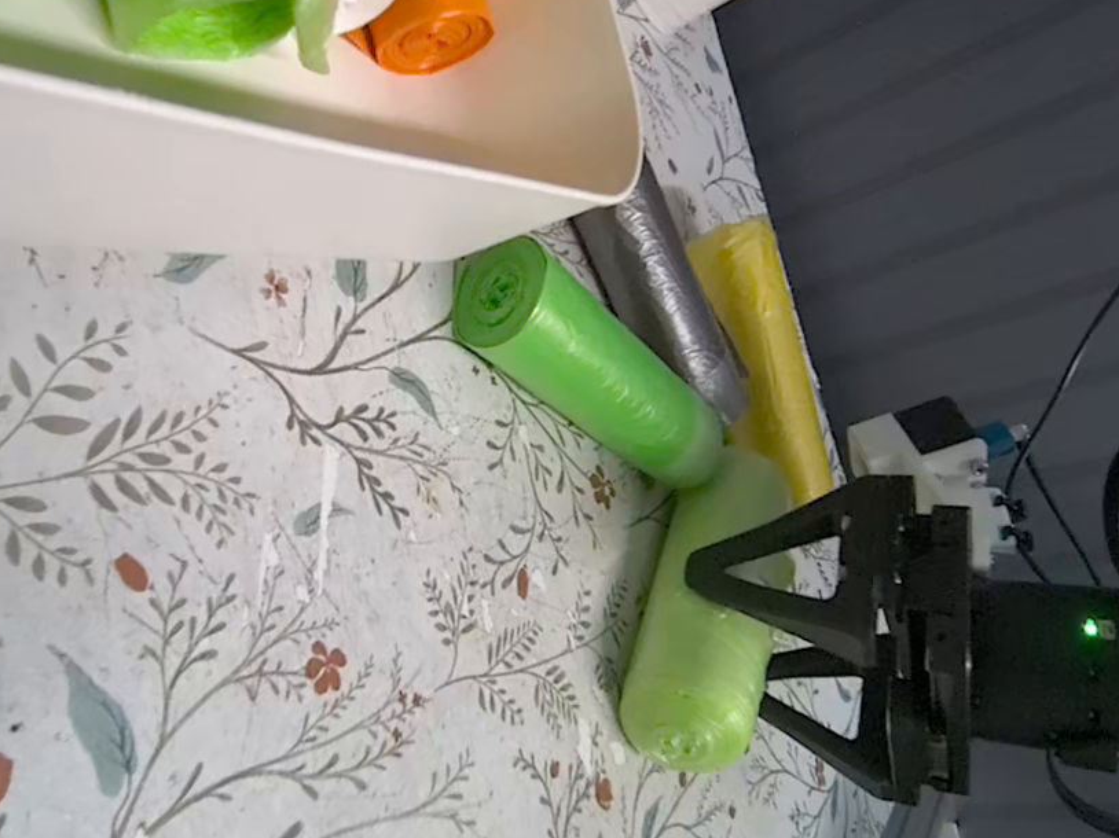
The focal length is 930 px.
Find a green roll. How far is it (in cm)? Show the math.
Location: (527, 315)
Edge pixels: (553, 407), (625, 328)
Apparent size = √((625 - 553)² + (407 - 328)²) = 107 px
True size ≈ 3.9 cm
Depth = focal length · true size / apparent size = 930 · 3.9 / 107 = 33.9 cm
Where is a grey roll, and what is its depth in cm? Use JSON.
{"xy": [628, 235], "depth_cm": 41.0}
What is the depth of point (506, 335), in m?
0.32
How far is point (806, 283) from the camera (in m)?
0.73
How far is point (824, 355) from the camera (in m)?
0.73
